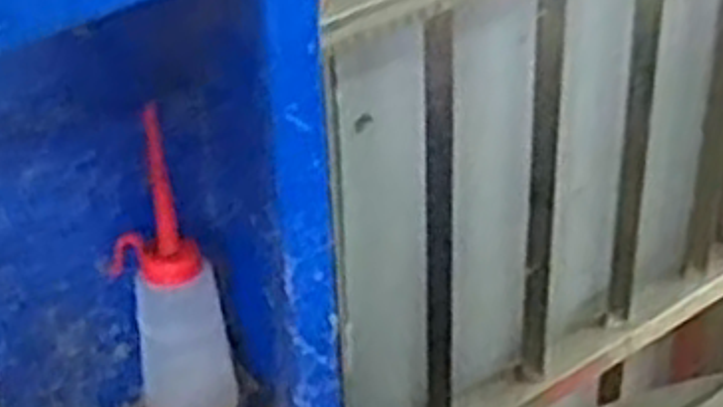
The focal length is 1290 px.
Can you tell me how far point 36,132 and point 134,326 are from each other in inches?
5.78

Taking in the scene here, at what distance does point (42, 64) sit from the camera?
1.924 feet

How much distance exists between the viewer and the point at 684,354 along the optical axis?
1.198 m

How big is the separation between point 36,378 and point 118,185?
11.5cm

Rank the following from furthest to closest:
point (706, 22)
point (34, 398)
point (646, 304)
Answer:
point (646, 304), point (706, 22), point (34, 398)

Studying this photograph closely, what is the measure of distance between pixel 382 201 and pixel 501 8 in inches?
6.00

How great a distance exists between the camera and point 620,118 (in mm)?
1030

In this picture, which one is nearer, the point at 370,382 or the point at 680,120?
the point at 370,382

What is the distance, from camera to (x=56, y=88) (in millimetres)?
598

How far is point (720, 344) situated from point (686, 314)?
0.235 ft

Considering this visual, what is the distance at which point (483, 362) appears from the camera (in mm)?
1025

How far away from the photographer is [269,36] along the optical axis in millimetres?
550

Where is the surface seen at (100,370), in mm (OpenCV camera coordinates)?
(-145, 93, 702)

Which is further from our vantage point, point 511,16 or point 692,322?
point 692,322

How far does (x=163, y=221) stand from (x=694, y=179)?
0.594 metres

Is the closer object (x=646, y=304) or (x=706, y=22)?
(x=706, y=22)

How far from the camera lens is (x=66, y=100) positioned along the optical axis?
60.6 cm

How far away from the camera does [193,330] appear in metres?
0.692

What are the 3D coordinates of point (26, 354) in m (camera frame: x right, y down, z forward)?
(-0.175, 0.079, 0.658)

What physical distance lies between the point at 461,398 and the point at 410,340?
10.5cm

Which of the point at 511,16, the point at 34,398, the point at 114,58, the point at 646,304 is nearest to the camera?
the point at 114,58

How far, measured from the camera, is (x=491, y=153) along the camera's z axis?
95.5 centimetres

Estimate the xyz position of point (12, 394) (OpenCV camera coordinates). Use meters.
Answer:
(-0.183, 0.101, 0.663)
